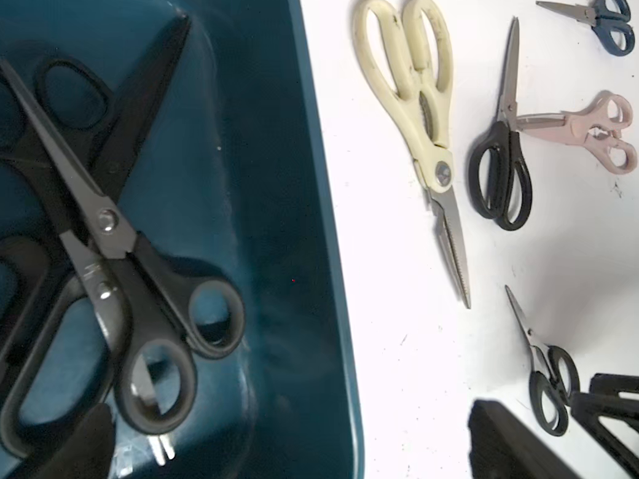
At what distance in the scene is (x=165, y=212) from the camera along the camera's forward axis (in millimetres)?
179

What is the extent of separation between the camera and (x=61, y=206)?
0.478ft

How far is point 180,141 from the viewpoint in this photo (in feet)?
0.595

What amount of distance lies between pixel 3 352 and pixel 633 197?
55.2 centimetres

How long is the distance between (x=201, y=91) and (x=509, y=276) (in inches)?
10.39

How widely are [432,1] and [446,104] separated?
7.6 centimetres

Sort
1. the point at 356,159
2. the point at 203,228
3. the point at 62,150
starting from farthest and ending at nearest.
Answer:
the point at 356,159 > the point at 203,228 > the point at 62,150

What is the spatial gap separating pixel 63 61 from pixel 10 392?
0.115 m

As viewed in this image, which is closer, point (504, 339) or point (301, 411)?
point (301, 411)

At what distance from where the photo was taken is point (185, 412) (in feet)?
0.538

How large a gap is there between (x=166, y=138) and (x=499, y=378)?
10.98 inches

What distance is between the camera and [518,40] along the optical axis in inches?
13.70

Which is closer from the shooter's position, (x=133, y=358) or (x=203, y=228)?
(x=133, y=358)

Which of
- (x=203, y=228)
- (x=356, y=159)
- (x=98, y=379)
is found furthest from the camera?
(x=356, y=159)

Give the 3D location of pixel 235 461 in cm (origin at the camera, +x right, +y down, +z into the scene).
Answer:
(-3.8, 9.1, 19.5)

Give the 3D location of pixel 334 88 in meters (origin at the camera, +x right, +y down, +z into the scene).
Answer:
(0.008, -0.085, 0.238)

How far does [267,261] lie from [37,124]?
0.331 ft

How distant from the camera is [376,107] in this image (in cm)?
25.8

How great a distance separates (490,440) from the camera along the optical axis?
0.312 feet

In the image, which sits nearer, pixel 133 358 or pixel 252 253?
pixel 133 358

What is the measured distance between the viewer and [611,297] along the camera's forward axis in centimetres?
42.5

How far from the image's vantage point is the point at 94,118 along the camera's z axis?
162mm

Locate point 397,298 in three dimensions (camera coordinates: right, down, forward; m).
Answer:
(0.047, 0.032, 0.265)
